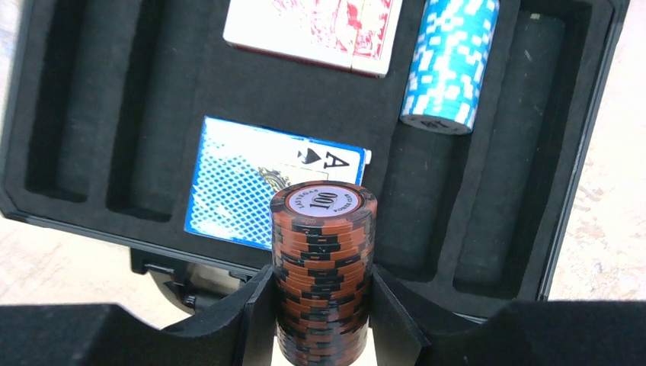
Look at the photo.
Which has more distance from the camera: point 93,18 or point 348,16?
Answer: Point 93,18 is farther.
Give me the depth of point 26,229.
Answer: 0.251 meters, roughly.
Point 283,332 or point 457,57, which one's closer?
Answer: It's point 283,332.
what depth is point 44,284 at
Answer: Estimated at 0.253 meters.
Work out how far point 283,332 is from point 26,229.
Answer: approx 0.249 meters
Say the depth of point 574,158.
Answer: Point 574,158 sits about 0.185 meters away.
